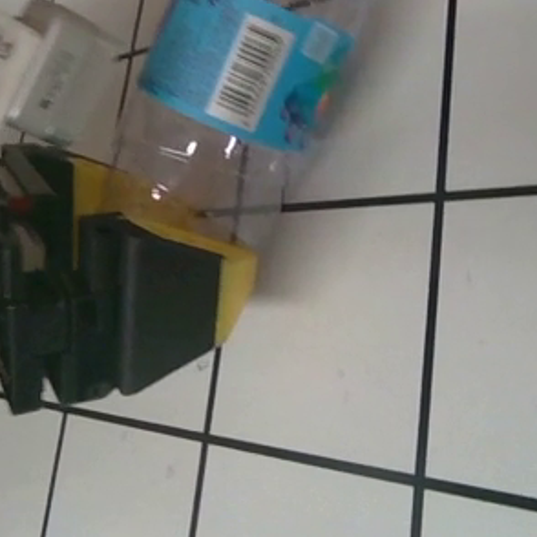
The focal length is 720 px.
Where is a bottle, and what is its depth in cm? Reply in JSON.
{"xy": [225, 123], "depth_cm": 26.6}
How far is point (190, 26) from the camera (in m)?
0.263
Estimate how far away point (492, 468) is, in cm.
22.9
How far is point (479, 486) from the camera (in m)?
0.230
